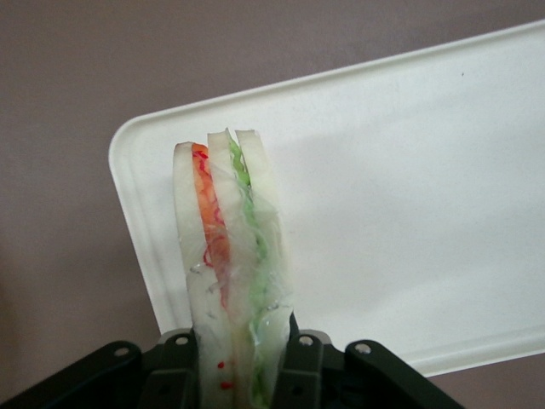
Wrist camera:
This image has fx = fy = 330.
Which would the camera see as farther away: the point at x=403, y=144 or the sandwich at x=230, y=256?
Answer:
Looks like the point at x=403, y=144.
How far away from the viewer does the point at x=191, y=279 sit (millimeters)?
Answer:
Somewhere near 127 mm.
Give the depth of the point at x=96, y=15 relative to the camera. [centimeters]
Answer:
Estimated at 25.0 cm.
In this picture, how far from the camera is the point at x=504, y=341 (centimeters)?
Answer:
It's about 29.2 cm away.
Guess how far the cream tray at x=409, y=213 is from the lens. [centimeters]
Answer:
Close to 27.3 cm.
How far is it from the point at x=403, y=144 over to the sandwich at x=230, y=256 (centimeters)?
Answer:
Approximately 19.5 cm.
